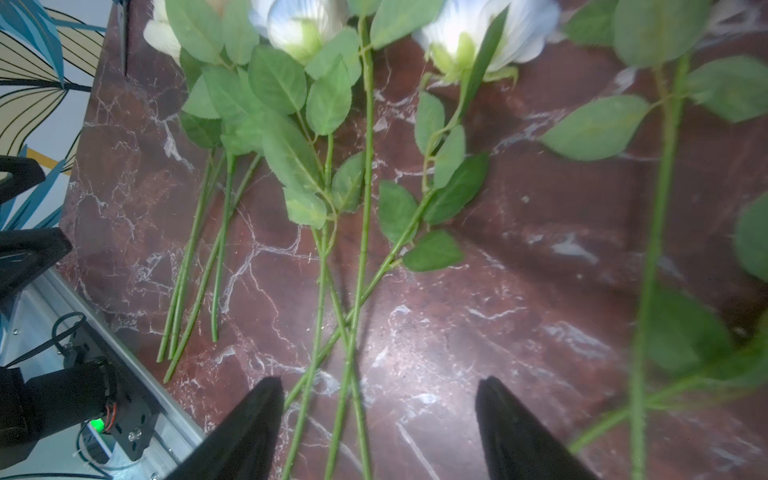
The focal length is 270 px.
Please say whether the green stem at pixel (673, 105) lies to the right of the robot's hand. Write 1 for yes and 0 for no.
1
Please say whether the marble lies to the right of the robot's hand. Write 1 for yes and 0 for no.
1
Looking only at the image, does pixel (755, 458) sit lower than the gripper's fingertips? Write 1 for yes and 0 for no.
1
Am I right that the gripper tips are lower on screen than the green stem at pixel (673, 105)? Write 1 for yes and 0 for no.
1
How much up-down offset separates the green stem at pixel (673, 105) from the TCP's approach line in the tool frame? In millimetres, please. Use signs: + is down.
-82
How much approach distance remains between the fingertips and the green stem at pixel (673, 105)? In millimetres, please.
100
